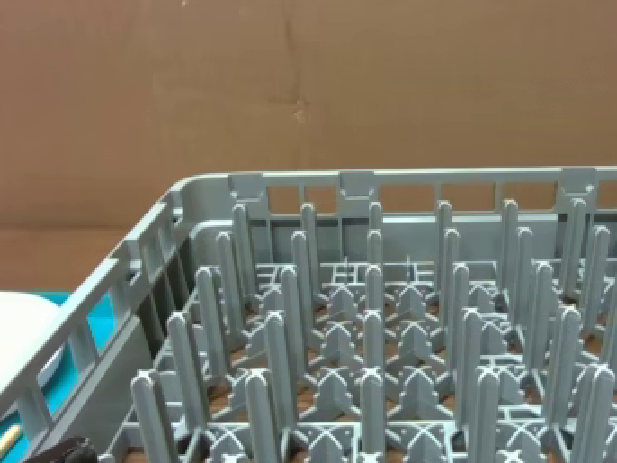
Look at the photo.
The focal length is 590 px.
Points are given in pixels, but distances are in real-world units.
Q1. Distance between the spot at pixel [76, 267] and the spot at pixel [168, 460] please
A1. 14.3in

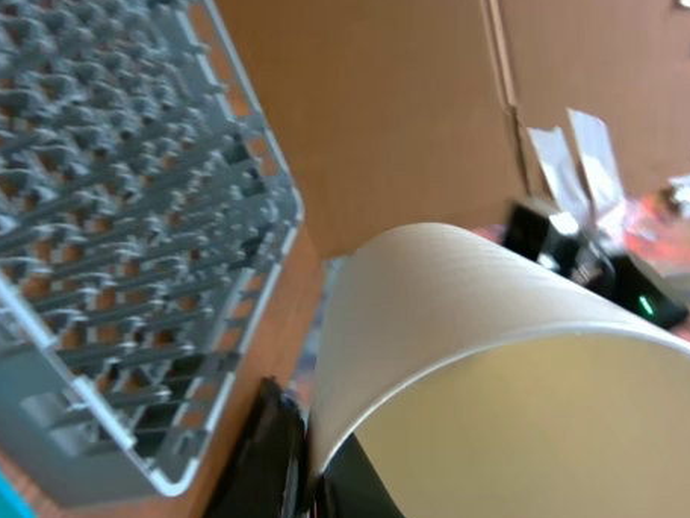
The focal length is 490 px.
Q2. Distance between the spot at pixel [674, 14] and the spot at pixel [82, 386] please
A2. 37.9in

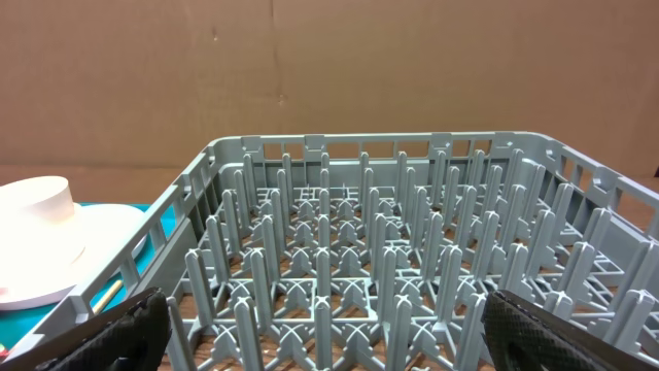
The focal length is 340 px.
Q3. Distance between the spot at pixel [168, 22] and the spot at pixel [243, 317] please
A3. 20.5in

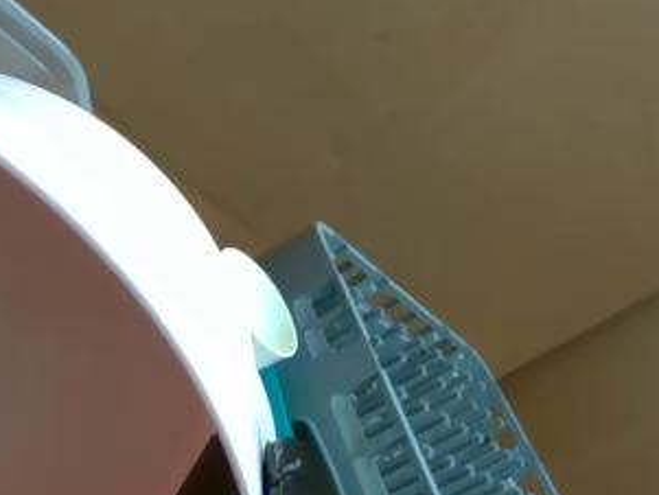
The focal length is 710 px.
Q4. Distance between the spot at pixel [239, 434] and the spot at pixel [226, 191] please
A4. 27.2in

